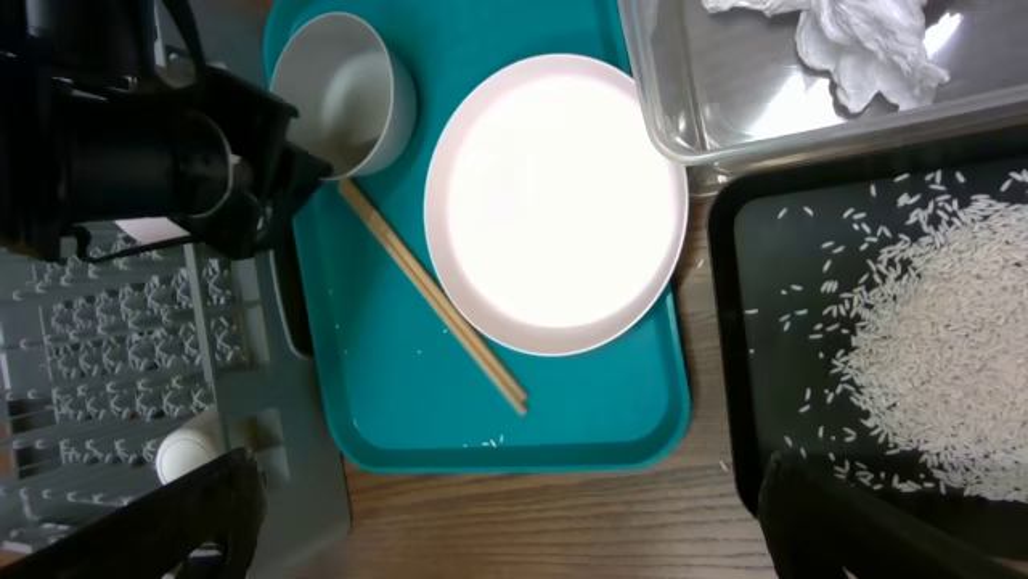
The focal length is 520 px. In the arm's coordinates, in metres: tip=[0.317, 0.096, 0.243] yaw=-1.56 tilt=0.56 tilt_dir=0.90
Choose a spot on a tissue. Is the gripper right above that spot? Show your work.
Tissue: pixel (858, 34)
Spot straight below the gripper: (690, 314)
Gap right in the image ≈ 0.073 m
Gap up in the image ≈ 0.134 m
Image right, in the arm's axes = (cos(yaw), sin(yaw)) = (cos(-1.56), sin(-1.56)) = (0.011, -1.000)
Image up, in the arm's axes = (-sin(yaw), cos(yaw)) = (1.000, 0.011)
Move = gap right × image right + gap up × image up = 0.073 × (0.011, -1.000) + 0.134 × (1.000, 0.011) = (0.135, -0.072) m
Target = tip + move = (0.317, 0.096) + (0.135, -0.072) = (0.452, 0.024) m
Length of the move = √(0.135² + (-0.072)²) = 0.153 m
Lined up (within 0.02 m)? 0.153 ≥ 0.02, so no
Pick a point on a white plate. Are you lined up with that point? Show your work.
White plate: pixel (558, 195)
Spot straight below the gripper: (690, 314)
Gap right in the image ≈ -0.086 m
Gap up in the image ≈ 0.073 m
Image right, in the arm's axes = (cos(yaw), sin(yaw)) = (cos(-1.56), sin(-1.56)) = (0.011, -1.000)
Image up, in the arm's axes = (-sin(yaw), cos(yaw)) = (1.000, 0.011)
Move = gap right × image right + gap up × image up = -0.086 × (0.011, -1.000) + 0.073 × (1.000, 0.011) = (0.072, 0.087) m
Target = tip + move = (0.317, 0.096) + (0.072, 0.087) = (0.389, 0.183) m
Length of the move = √(0.072² + 0.087²) = 0.113 m
Lined up (within 0.02 m)? 0.113 ≥ 0.02, so no
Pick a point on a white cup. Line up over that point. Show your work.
White cup: pixel (341, 79)
Spot straight below the gripper: (690, 314)
Gap right in the image ≈ -0.278 m
Gap up in the image ≈ 0.174 m
Image right, in the arm's axes = (cos(yaw), sin(yaw)) = (cos(-1.56), sin(-1.56)) = (0.011, -1.000)
Image up, in the arm's axes = (-sin(yaw), cos(yaw)) = (1.000, 0.011)
Move = gap right × image right + gap up × image up = -0.278 × (0.011, -1.000) + 0.174 × (1.000, 0.011) = (0.171, 0.280) m
Target = tip + move = (0.317, 0.096) + (0.171, 0.280) = (0.488, 0.376) m
Length of the move = √(0.171² + 0.280²) = 0.328 m
Lined up before the move (within 0.02 m)? 0.328 ≥ 0.02, so no
